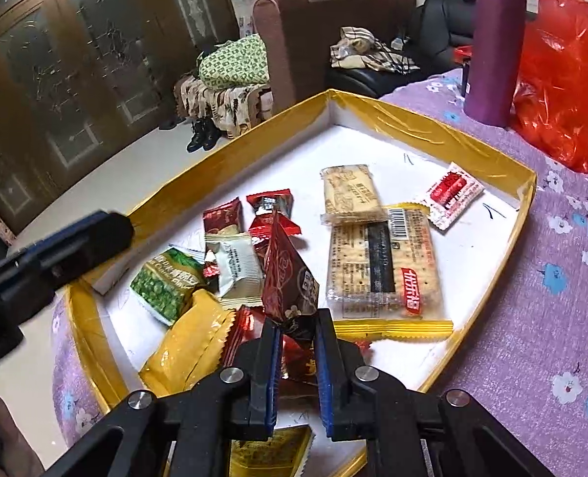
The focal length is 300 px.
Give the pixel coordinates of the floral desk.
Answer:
(580, 319)

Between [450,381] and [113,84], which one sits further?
[113,84]

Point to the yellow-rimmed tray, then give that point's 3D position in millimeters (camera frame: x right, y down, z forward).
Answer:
(385, 111), at (89, -124, 266)

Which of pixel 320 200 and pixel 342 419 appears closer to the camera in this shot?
pixel 342 419

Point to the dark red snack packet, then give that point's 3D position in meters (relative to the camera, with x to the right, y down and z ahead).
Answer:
(290,279), at (-0.001, 0.015, 0.108)

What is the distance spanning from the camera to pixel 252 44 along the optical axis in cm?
155.9

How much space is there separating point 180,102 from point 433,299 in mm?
2540

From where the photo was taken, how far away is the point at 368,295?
165 millimetres

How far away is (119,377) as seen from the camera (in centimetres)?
15.6

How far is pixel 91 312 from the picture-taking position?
0.187 m

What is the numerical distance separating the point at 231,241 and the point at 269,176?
106 millimetres

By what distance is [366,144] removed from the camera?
28.6cm

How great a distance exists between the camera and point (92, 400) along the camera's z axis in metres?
0.157

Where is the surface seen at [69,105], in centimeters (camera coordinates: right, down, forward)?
(-200.3, -118.5, 192.6)

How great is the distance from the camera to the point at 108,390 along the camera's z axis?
135 mm

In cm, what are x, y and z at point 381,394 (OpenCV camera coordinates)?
(2.3, 4.1, 7.0)

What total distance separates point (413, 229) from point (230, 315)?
0.127 meters

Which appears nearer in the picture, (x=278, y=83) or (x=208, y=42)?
(x=278, y=83)

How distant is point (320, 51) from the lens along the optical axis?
1133 millimetres

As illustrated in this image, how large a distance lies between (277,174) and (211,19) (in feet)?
10.283
